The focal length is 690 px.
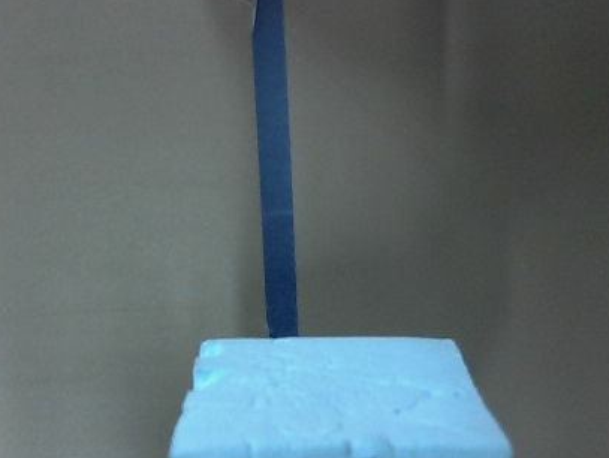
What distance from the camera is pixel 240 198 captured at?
0.214m

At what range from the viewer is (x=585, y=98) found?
212mm

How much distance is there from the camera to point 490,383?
22.1 cm

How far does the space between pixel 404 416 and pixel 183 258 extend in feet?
0.358

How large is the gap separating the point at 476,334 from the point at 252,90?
0.103 metres

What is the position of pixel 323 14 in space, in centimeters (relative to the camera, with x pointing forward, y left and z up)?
(20.8, -0.6, 6.4)

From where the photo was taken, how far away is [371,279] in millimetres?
217

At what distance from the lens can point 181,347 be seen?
8.61 inches

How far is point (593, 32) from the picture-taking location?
210mm

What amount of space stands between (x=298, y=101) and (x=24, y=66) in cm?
8.4

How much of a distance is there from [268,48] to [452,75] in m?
0.056

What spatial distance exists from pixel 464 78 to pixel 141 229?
0.109 m

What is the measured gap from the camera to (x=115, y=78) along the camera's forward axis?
20.9 cm

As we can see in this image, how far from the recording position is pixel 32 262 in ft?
0.706

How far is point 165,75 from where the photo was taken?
0.687ft

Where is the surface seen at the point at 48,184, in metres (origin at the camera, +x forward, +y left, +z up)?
(0.213, 0.079, 0.014)

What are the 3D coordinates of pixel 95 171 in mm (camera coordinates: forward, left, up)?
(212, 65, 18)

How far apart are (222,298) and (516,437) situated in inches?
4.07
